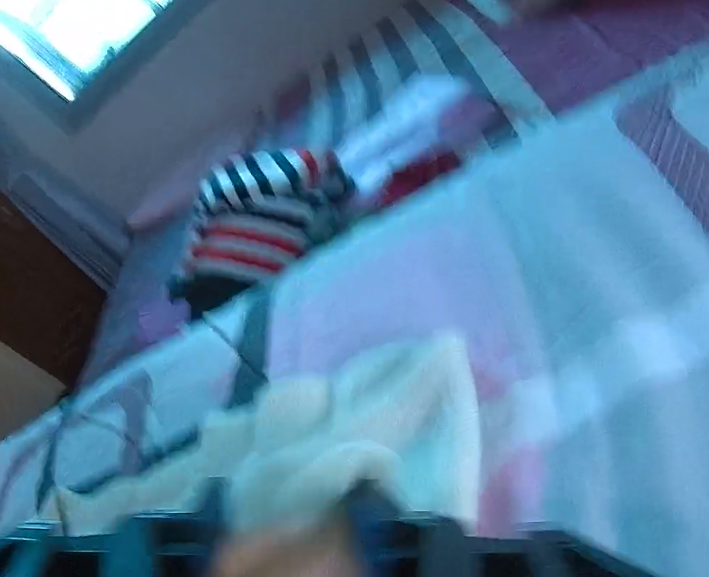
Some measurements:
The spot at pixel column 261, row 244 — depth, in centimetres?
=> 75.7 centimetres.
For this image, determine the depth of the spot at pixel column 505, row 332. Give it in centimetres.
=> 19.3 centimetres.
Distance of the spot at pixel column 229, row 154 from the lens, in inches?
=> 60.6 inches.
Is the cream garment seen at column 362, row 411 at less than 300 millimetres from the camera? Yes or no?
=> Yes.
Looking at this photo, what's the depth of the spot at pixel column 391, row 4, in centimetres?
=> 151.7 centimetres.
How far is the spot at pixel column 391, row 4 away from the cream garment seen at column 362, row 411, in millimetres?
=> 1625 millimetres.
